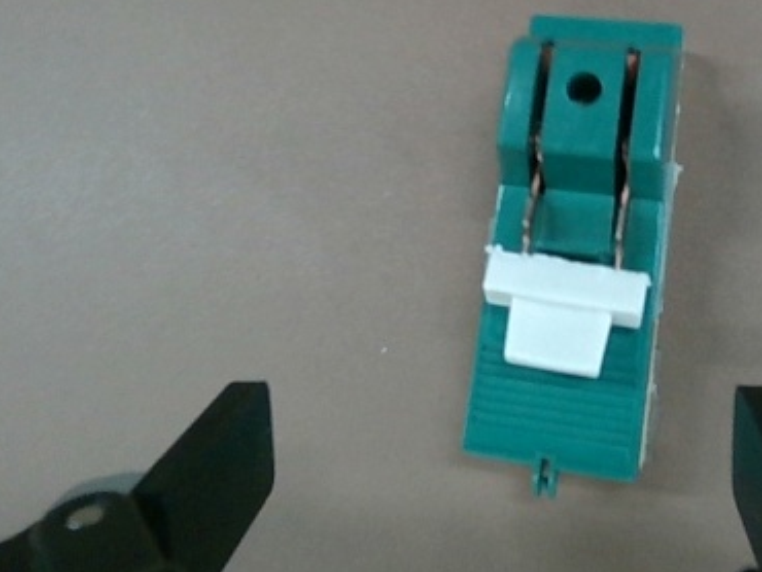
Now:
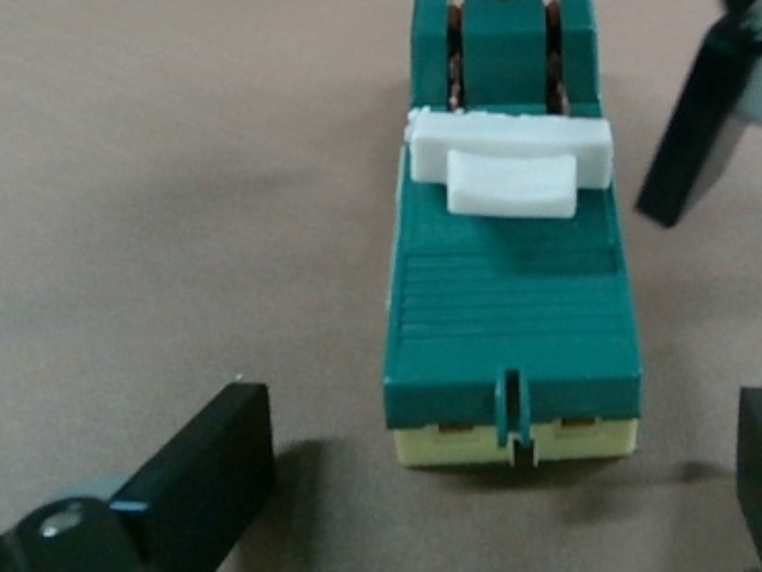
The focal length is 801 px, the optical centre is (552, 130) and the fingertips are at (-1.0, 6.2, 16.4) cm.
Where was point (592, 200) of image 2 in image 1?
[625, 332]
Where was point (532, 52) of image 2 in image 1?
[601, 170]
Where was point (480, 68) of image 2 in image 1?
[557, 172]
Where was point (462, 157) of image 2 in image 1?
[522, 306]
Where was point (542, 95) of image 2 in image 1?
[612, 190]
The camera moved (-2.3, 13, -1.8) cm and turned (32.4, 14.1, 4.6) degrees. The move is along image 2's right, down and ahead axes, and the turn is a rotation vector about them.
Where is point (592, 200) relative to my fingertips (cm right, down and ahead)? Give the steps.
Same point in image 1: (625, 332)
Lens distortion: small
Without the rotation = (625, 332) rotated by (-32.4, -14.1, -4.6) degrees = (456, 980)
Disparity in y = 980 - 200 = 780 px
Pixels from centre = 980 - 130 = 850 px
Depth = (focal length × move down - pixels from centre × move ahead) / disparity = (801 × 13 - 850 × (-1.8)) / 780 = (10413 - (-1530)) / 780 = 11943 / 780 = 15.3 cm
Right of the camera = (x - centre x) × depth / focal length = (592 - 552) × 15.3 / 801 = 0.8 cm
Down from the camera = (y - centre y) × depth / focal length = (200 - 130) × 15.3 / 801 = 1.3 cm
From the fingertips = (right, down, depth) - fingertips = (0.8, 1.3, 15.3) - (-1.0, 6.2, 16.4) = (1.8, -4.9, -1.1) cm
If I closed now, would that point be between the fingertips? no
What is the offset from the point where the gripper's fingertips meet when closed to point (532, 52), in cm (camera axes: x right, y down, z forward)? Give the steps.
Same point in image 1: (601, 170)
Lens distortion: small
Without the rotation = (601, 170) rotated by (-32.4, -14.1, -4.6) degrees = (411, 708)
Disparity in y = 708 - 52 = 656 px
Pixels from centre = 708 - 130 = 578 px
Depth = (focal length × move down - pixels from centre × move ahead) / disparity = (801 × 13 - 578 × (-1.8)) / 656 = (10413 - (-1040.4)) / 656 = 11453.4 / 656 = 17.5 cm
Right of the camera = (x - centre x) × depth / focal length = (532 - 552) × 17.5 / 801 = -0.4 cm
Down from the camera = (y - centre y) × depth / focal length = (52 - 130) × 17.5 / 801 = -1.7 cm
From the fingertips = (right, down, depth) - fingertips = (-0.4, -1.7, 17.5) - (-1.0, 6.2, 16.4) = (0.6, -7.9, 1.1) cm
If I closed now, would that point be between the fingertips? no
